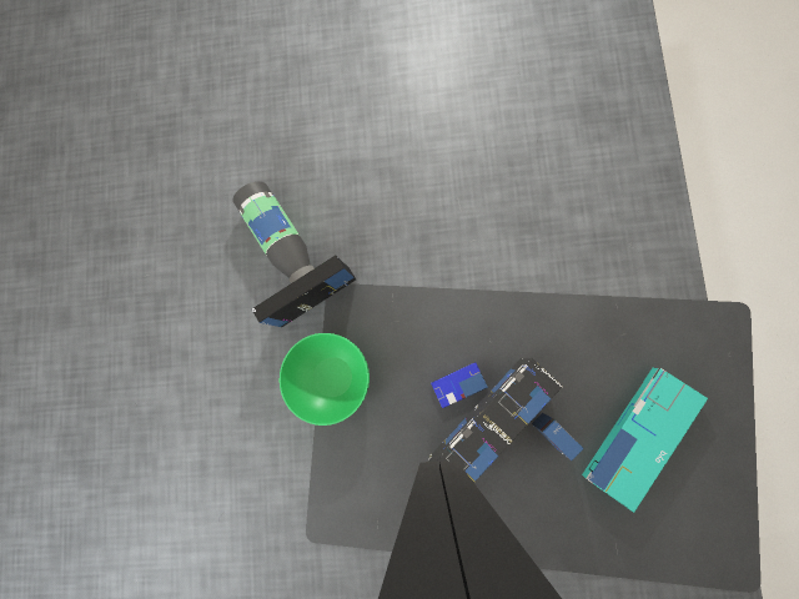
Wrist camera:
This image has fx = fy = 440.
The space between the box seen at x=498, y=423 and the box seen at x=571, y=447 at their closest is 1.6 cm.
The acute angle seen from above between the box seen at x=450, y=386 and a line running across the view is 25 degrees.
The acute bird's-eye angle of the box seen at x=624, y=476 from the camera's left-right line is 55 degrees.
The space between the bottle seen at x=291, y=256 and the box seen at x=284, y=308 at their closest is 0.4 cm.
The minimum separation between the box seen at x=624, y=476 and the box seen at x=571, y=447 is 3.0 cm.
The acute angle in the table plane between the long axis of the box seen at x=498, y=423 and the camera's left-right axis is 46 degrees.
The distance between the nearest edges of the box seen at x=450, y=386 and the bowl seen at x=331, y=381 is 6.5 cm.
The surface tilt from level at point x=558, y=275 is 0 degrees.
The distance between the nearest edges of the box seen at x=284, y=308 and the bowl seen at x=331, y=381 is 3.2 cm.
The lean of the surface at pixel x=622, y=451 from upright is 90 degrees.
